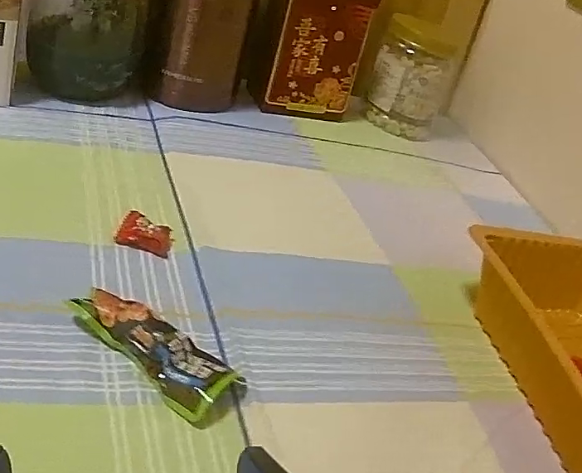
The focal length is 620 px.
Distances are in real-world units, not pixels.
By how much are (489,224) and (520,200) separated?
0.373 ft

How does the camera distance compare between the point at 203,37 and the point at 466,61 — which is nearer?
the point at 203,37

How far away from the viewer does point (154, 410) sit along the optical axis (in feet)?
1.07

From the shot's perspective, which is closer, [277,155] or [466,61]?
[277,155]

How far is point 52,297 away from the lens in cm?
37.0

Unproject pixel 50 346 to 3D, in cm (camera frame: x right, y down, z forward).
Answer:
(-13.9, 6.4, 33.6)

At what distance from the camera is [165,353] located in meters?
0.34

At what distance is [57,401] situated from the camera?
30.7cm

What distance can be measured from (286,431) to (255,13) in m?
0.46

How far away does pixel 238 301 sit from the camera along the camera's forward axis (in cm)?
42.6

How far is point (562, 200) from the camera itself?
706 millimetres

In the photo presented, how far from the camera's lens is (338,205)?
1.915 feet

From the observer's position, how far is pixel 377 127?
0.78 metres

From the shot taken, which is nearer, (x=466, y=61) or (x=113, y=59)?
(x=113, y=59)

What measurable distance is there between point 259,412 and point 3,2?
1.379 ft

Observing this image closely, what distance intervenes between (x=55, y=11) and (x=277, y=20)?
0.24 meters

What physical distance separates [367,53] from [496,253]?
1.273 ft

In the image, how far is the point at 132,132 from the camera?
0.58 m

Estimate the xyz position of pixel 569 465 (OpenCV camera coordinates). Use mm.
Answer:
(207, 149, 387)

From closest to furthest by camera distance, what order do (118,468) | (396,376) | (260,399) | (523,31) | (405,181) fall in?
(118,468)
(260,399)
(396,376)
(405,181)
(523,31)

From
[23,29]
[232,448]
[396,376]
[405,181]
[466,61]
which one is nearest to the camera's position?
[232,448]

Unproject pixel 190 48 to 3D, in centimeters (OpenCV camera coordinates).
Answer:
(-9.7, -19.7, 62.2)

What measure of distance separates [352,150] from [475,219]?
15.6cm
